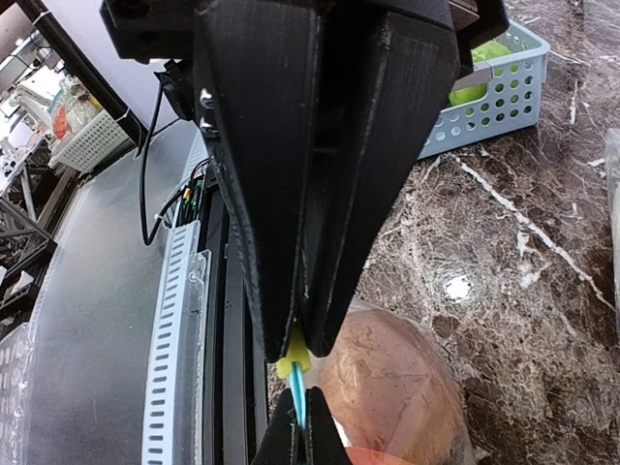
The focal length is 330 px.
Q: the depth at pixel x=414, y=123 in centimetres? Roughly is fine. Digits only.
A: 6
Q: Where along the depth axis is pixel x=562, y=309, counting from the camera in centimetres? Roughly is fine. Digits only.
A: 16
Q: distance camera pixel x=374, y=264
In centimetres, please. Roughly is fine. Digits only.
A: 24
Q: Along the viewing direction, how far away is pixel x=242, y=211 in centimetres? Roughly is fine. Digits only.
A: 6
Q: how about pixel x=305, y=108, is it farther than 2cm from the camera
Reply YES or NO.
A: YES
